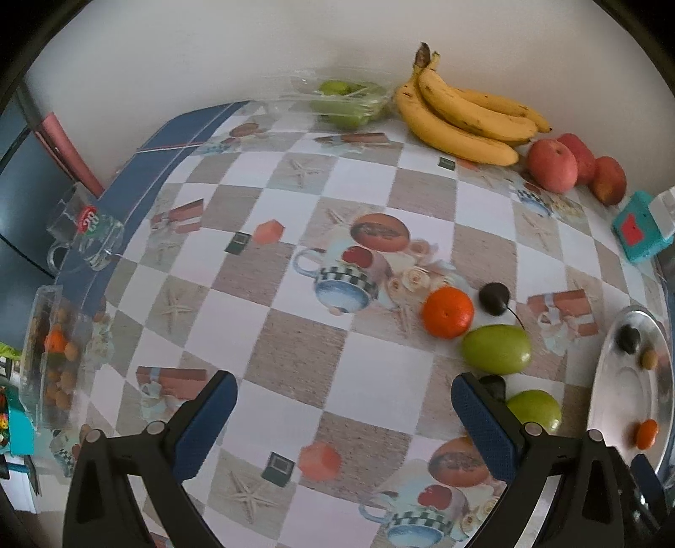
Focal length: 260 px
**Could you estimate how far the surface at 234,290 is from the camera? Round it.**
approx. 21 cm

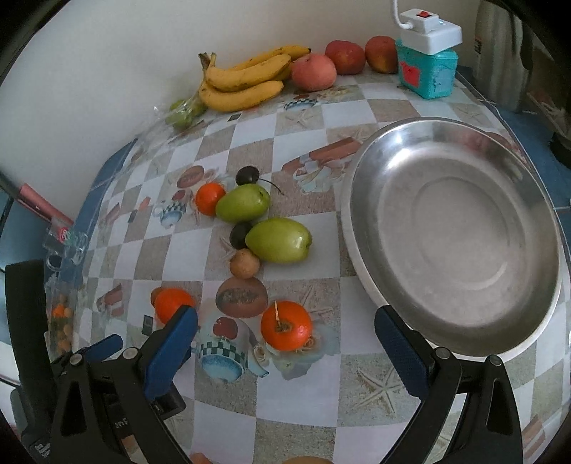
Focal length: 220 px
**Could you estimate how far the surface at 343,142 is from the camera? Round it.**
approx. 23 cm

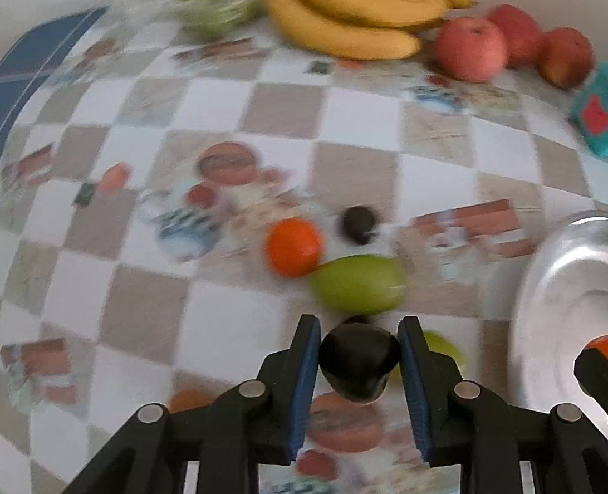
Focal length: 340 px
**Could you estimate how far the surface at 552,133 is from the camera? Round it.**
approx. 27 cm

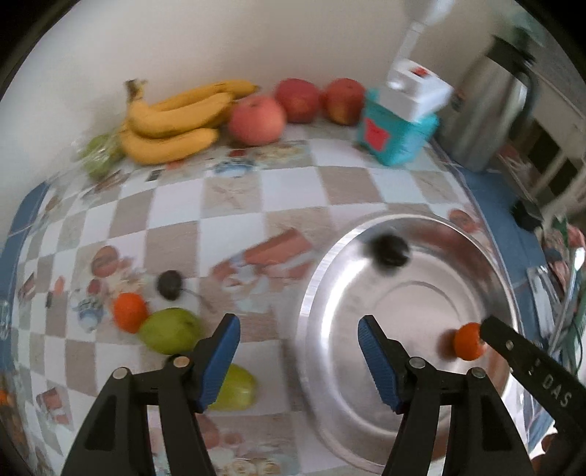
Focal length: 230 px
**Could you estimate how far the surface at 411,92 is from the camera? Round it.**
approx. 15 cm

